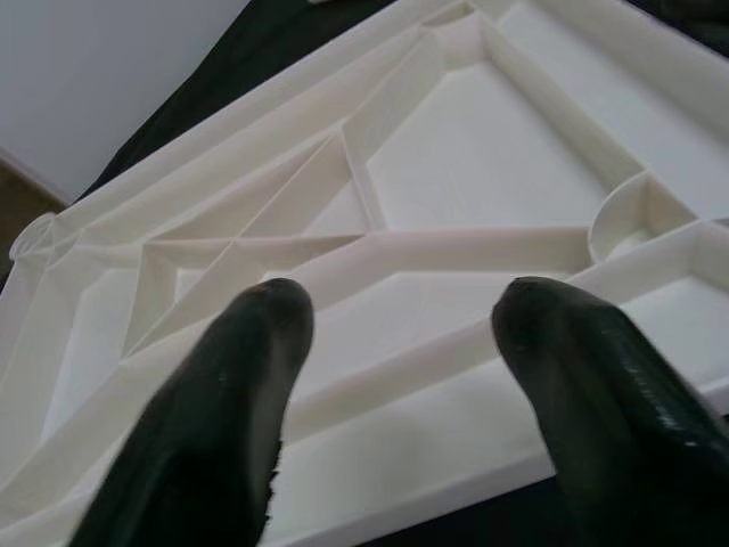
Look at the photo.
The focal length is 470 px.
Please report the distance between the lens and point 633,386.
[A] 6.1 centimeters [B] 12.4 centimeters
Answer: A
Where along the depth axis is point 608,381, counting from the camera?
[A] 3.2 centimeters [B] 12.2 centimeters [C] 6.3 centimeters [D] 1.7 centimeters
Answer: C
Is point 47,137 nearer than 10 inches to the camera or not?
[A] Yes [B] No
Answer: B
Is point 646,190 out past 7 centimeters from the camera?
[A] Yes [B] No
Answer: A
